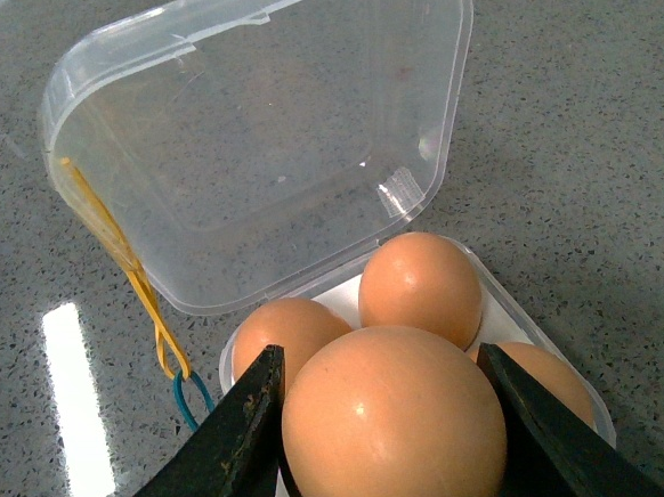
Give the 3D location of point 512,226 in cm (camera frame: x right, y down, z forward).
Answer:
(8.8, -1.1, 21.9)

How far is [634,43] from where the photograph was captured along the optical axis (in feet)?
0.96

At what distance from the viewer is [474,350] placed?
0.14 metres

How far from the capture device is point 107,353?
20.8 centimetres

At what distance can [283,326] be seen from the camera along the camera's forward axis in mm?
133

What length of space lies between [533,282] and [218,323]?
14.4 centimetres

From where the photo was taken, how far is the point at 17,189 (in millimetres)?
290

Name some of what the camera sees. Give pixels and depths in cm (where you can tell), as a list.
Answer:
- clear lid (277, 128)
- egg (393, 430): 6.8 cm
- open box (501, 295)

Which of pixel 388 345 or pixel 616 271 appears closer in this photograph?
pixel 388 345

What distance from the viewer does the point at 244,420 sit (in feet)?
0.24

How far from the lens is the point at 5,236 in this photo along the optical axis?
0.870 ft

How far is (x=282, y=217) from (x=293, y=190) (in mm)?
16

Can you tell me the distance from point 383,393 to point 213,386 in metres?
0.14

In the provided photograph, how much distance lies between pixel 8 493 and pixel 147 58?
18.5cm

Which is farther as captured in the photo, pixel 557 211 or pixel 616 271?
pixel 557 211

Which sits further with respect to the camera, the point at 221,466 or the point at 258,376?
the point at 258,376

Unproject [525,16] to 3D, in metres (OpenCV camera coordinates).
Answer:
(0.142, -0.170, 0.333)

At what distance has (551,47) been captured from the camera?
1.001 feet
